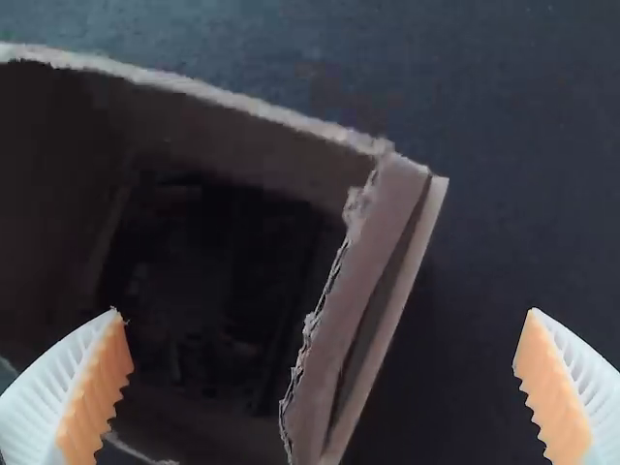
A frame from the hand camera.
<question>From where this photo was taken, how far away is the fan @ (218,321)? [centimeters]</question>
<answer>24.9</answer>
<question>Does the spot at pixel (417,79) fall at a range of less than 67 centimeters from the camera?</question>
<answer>yes</answer>
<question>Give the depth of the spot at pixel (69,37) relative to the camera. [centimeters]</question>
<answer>33.9</answer>
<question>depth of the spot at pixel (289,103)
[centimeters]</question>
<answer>30.2</answer>
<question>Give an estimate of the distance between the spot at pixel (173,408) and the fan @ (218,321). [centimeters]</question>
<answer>4.9</answer>
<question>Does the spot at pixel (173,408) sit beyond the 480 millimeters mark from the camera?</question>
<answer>no</answer>
